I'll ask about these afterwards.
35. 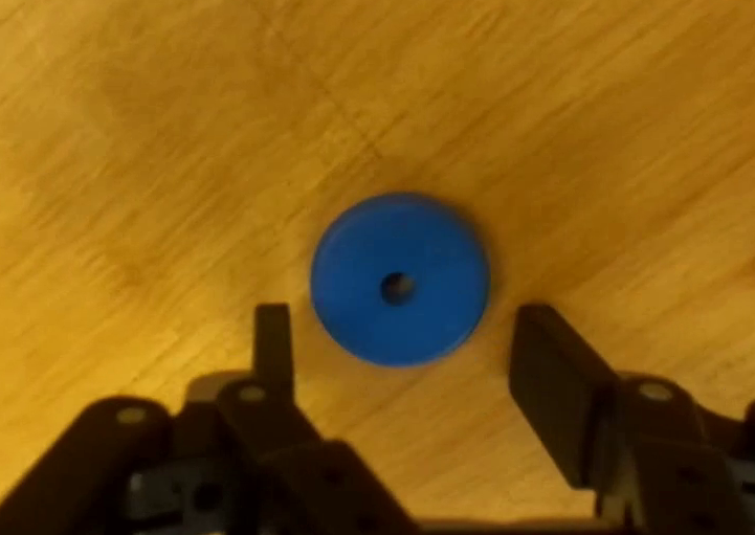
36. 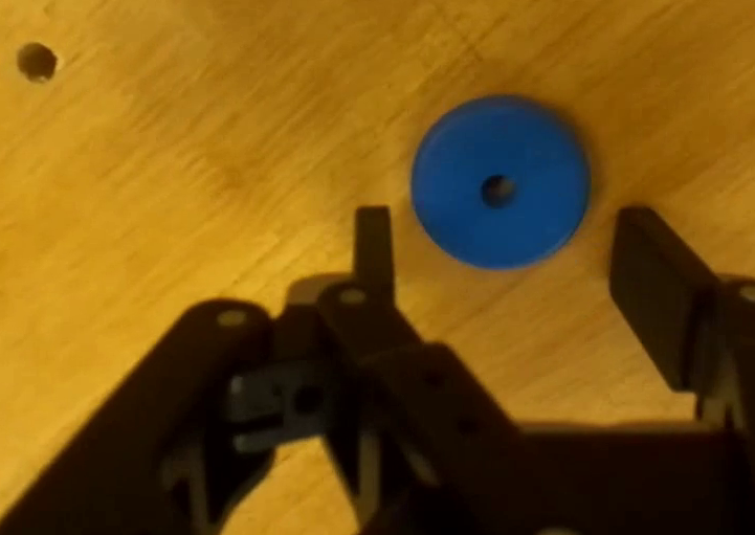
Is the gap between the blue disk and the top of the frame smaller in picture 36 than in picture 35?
yes
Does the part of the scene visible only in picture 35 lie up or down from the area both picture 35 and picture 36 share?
up
